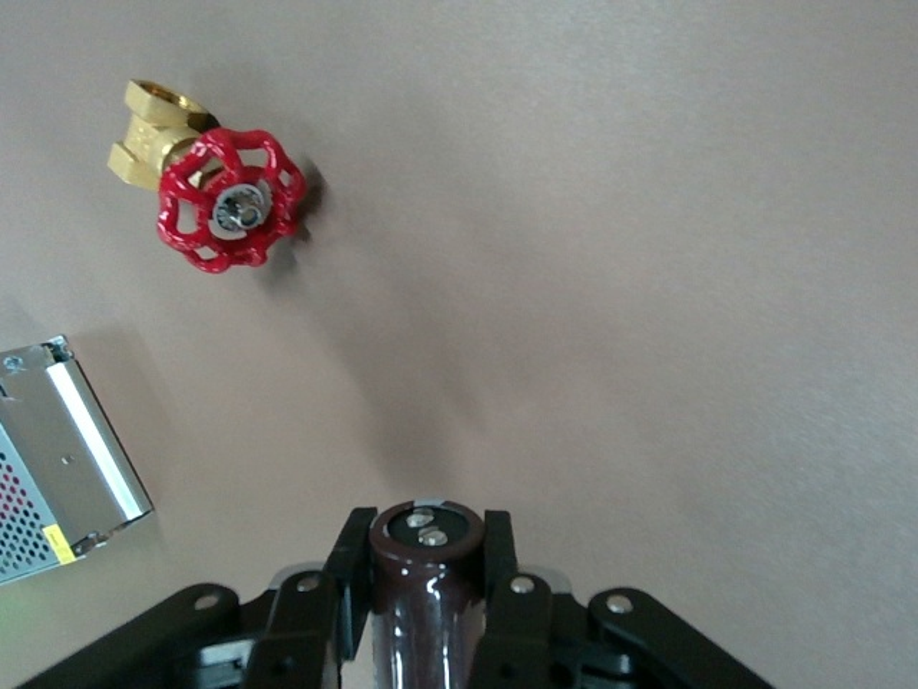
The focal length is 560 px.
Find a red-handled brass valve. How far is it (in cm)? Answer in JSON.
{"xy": [218, 183], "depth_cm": 17.1}
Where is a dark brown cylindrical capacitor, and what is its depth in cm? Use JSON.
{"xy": [425, 541], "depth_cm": 14.1}
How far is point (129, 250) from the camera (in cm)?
24.0
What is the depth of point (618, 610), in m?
0.107
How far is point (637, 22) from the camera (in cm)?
16.3
